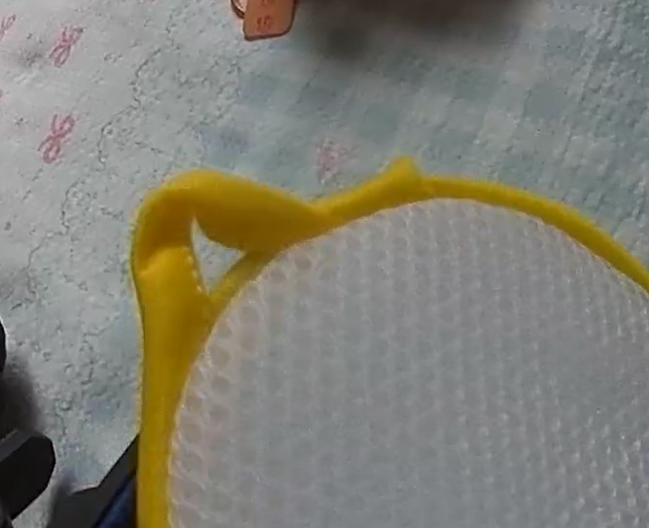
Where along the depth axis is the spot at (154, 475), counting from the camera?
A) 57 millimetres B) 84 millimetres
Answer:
B
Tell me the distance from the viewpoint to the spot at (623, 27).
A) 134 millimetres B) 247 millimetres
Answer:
A
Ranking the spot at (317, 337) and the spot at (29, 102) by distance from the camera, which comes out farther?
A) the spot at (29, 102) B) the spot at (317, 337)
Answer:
A
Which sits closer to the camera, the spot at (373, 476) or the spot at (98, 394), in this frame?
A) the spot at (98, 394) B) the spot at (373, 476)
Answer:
B
